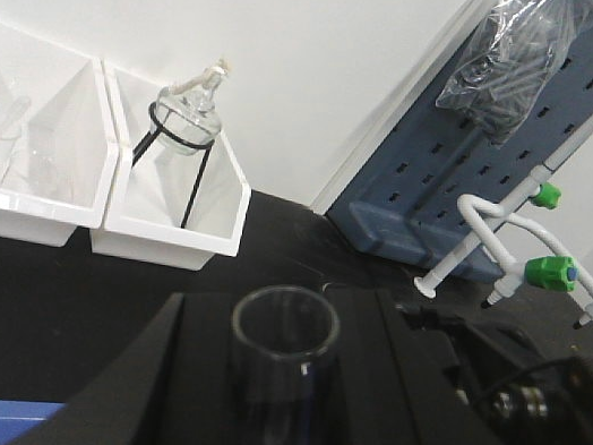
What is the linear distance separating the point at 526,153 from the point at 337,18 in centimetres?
50.2

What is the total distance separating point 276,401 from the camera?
0.090 meters

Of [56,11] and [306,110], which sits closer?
[56,11]

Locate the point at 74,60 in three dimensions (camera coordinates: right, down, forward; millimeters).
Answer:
(-258, -188, 633)

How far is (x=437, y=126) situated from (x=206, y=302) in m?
0.849

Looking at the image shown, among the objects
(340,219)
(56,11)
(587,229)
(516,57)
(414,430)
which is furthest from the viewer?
(587,229)

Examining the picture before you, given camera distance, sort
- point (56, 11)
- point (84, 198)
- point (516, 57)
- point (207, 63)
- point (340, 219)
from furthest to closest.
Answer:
point (340, 219), point (516, 57), point (207, 63), point (56, 11), point (84, 198)

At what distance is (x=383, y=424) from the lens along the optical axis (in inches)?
3.07

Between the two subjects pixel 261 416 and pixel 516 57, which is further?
pixel 516 57

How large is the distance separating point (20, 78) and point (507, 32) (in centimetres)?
63.2

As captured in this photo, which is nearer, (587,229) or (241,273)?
(241,273)

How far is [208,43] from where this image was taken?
691mm

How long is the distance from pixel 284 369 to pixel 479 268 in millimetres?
1076

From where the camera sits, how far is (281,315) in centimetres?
9.7

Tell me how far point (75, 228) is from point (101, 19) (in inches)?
9.87

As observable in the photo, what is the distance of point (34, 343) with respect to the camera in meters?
0.464

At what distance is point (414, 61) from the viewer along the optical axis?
2.724 feet

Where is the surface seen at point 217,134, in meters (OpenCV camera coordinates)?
(-0.090, -0.101, 0.630)

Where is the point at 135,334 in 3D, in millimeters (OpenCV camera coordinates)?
(-153, 106, 533)

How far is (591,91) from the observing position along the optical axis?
980 mm

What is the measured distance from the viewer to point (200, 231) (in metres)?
0.663

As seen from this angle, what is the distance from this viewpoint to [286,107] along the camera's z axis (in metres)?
0.804

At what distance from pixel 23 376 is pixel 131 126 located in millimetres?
336
